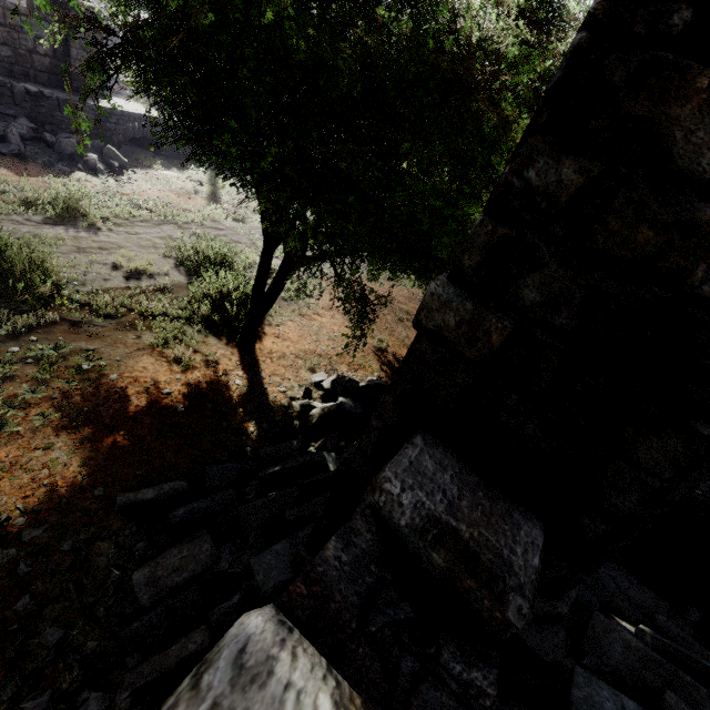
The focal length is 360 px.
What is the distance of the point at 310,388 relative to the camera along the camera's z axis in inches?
259

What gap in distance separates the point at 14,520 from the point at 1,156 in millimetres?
12158

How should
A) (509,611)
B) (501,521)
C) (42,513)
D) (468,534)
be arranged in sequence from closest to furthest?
(509,611) → (468,534) → (501,521) → (42,513)

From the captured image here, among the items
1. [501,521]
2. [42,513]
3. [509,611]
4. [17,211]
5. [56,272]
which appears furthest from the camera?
[17,211]

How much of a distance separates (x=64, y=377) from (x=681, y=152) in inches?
256

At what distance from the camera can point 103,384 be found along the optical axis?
16.8ft

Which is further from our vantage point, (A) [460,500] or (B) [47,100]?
(B) [47,100]

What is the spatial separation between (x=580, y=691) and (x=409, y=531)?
8.41 feet

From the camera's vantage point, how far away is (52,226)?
8.07 m

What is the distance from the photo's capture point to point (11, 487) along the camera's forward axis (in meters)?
3.65

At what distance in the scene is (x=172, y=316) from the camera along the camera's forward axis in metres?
7.06

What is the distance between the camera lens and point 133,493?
12.9ft

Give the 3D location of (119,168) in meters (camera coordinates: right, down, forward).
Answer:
(-8.58, -6.80, 12.91)

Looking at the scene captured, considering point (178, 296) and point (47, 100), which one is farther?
point (47, 100)

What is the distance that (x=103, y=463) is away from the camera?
4207mm

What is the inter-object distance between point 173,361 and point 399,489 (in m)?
5.55

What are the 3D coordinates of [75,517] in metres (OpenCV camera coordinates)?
(-2.87, 1.67, 3.65)

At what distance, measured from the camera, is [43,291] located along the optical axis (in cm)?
602

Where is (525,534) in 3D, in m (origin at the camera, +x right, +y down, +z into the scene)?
(0.81, 0.85, 1.68)

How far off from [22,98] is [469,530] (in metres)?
17.6

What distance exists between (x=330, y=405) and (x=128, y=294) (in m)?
4.79

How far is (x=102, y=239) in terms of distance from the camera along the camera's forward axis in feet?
27.8
